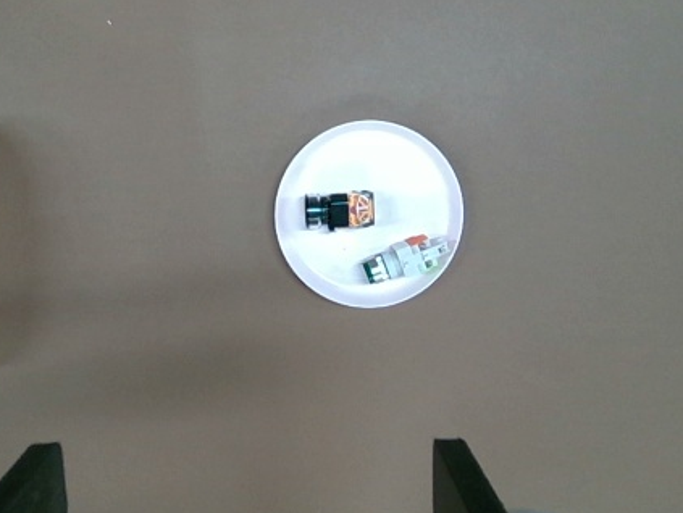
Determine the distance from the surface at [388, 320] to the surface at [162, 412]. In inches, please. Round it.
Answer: Approx. 10 inches
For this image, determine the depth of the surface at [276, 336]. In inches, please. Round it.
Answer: Approx. 25 inches
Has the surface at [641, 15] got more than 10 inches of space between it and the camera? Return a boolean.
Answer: True
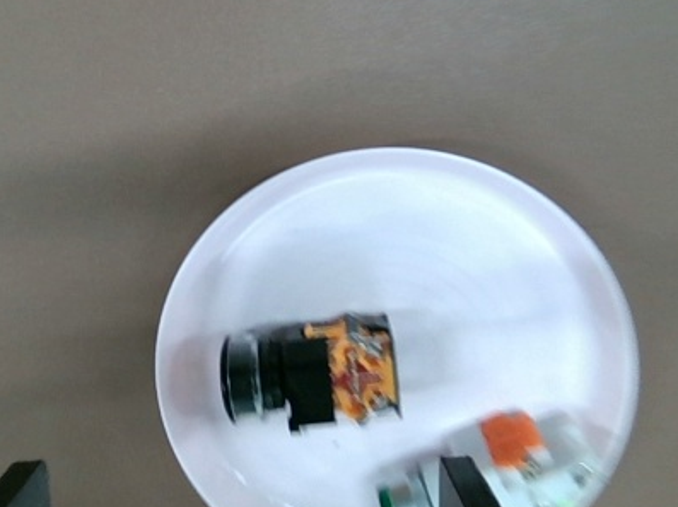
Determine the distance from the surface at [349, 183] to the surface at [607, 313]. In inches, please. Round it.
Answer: Approx. 4 inches
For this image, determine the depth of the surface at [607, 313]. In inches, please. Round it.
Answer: Approx. 10 inches
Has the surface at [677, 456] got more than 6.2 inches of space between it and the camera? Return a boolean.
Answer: True
